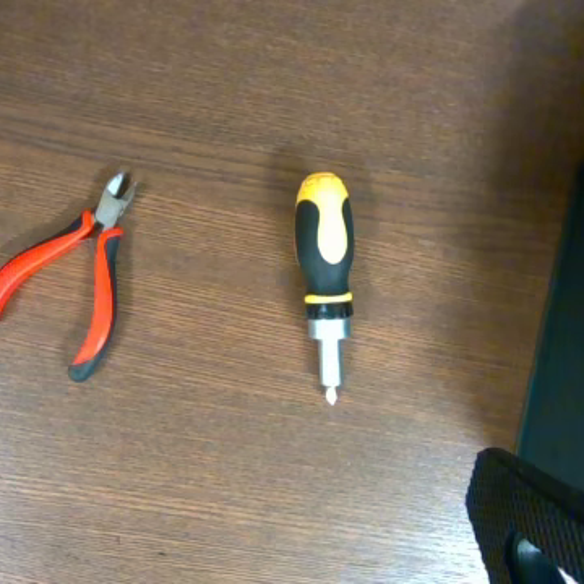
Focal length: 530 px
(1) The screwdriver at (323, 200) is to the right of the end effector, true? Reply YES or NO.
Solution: YES
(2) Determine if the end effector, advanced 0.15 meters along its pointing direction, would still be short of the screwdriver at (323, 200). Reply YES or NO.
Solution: YES
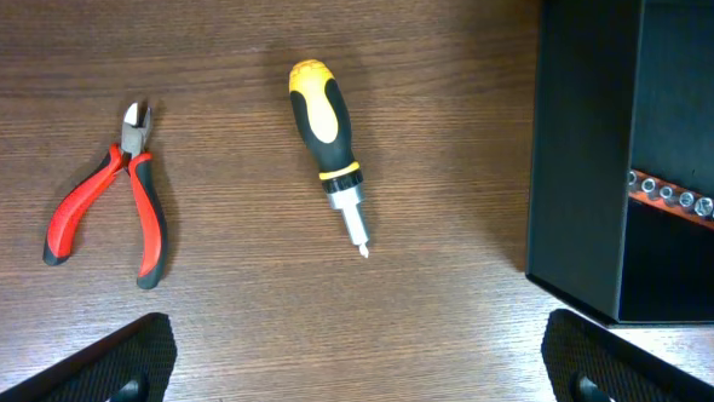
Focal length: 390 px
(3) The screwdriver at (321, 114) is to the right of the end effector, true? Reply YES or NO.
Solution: NO
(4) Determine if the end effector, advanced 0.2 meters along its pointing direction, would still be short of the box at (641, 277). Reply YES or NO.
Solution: NO
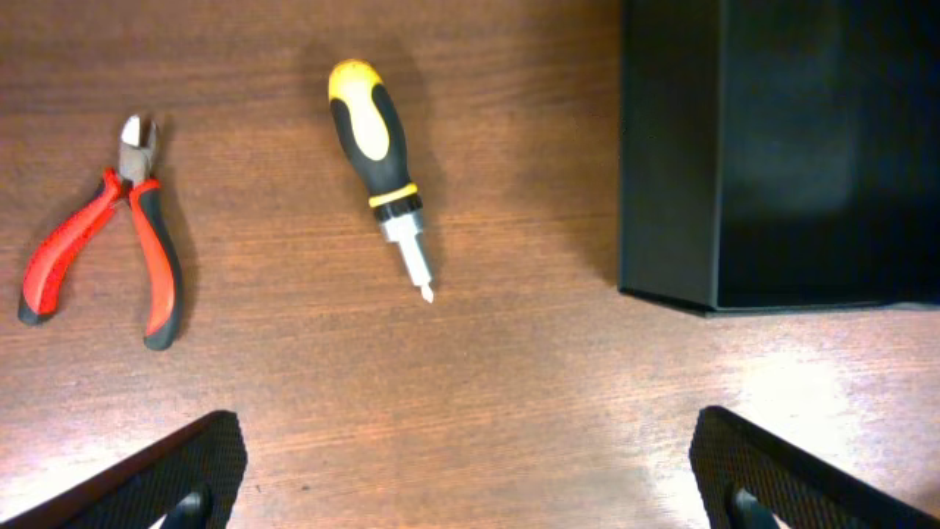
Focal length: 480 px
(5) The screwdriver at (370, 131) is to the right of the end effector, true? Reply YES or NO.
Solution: NO
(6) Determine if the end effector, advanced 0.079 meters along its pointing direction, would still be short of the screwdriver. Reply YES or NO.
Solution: YES
